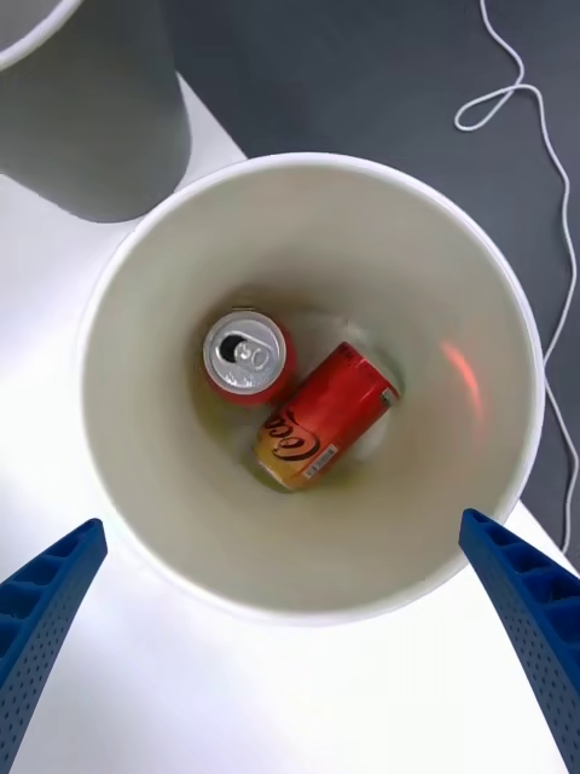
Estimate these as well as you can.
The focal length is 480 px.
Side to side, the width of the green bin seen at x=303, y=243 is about 20.3 centimetres.
